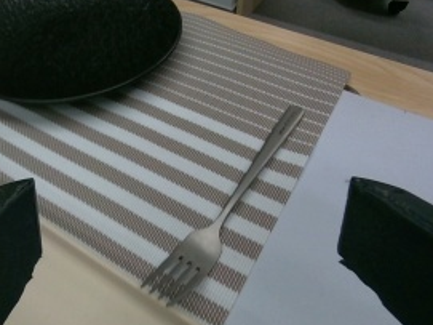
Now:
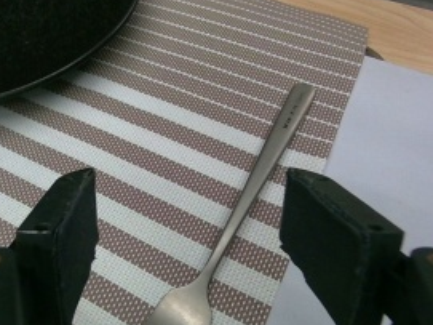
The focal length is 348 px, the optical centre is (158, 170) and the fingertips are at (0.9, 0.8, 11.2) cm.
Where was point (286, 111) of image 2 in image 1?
[282, 123]
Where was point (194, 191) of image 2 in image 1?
[211, 170]
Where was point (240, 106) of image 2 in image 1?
[248, 118]
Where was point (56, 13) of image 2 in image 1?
[117, 46]
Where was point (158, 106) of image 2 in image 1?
[189, 114]
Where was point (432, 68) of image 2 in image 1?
[397, 103]
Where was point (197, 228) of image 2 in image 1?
[212, 193]
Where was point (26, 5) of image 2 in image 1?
[94, 39]
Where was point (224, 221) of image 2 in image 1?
[232, 190]
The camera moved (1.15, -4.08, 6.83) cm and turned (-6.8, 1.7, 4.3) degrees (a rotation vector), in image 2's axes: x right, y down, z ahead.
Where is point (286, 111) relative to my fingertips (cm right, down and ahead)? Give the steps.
In image 1: (282, 123)
Lens distortion: small
Corrected for the turn = (282, 123) rotated by (6.8, -1.7, -4.3) degrees = (268, 72)
Shift in y = 72 - 111 = -39 px
Pixels from centre = 72 - 170 = -98 px
Depth = (focal length × move down - pixels from centre × move ahead) / shift = (348 × (-4.08) - (-98) × 6.83) / (-39) = (-1419.84 - (-669.34)) / (-39) = -750.5 / (-39) = 19.2 cm
Right of the camera = (x - centre x) × depth / focal length = (286 - 158) × 19.2 / 348 = 7.1 cm
Down from the camera = (y - centre y) × depth / focal length = (111 - 170) × 19.2 / 348 = -3.3 cm
From the fingertips = (right, down, depth) - fingertips = (7.1, -3.3, 19.2) - (0.9, 0.8, 11.2) = (6.2, -4.1, 8.0) cm
Between the fingers? no
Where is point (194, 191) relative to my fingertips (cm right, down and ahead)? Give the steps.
In image 1: (211, 170)
Lens distortion: small
Corrected for the turn = (211, 170) rotated by (6.8, -1.7, -4.3) degrees = (199, 125)
Shift in y = 125 - 191 = -66 px
Pixels from centre = 125 - 170 = -45 px
Depth = (focal length × move down - pixels from centre × move ahead) / shift = (348 × (-4.08) - (-45) × 6.83) / (-66) = (-1419.84 - (-307.35)) / (-66) = -1112.49 / (-66) = 16.9 cm
Right of the camera = (x - centre x) × depth / focal length = (194 - 158) × 16.9 / 348 = 1.7 cm
Down from the camera = (y - centre y) × depth / focal length = (191 - 170) × 16.9 / 348 = 1.0 cm
From the fingertips = (right, down, depth) - fingertips = (1.7, 1.0, 16.9) - (0.9, 0.8, 11.2) = (0.8, 0.2, 5.7) cm
Between the fingers? no
